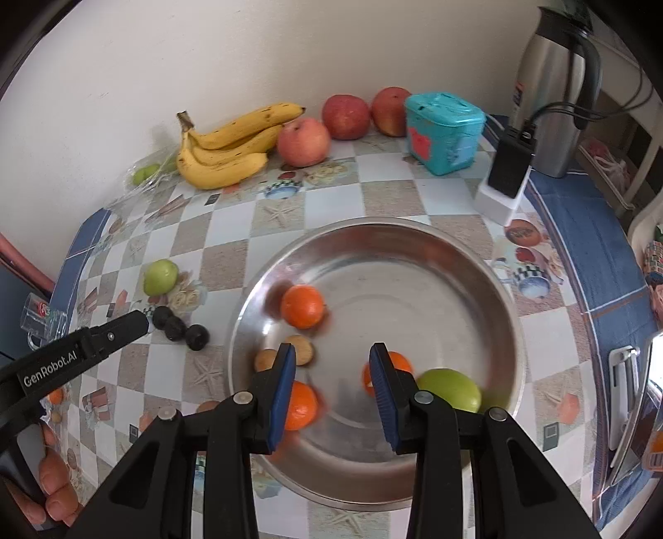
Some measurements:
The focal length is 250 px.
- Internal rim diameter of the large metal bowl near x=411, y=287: 22 centimetres
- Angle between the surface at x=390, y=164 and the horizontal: 0°
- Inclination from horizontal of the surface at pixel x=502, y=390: 63°
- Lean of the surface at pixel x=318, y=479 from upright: 28°
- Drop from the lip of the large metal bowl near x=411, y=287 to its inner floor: 3 centimetres
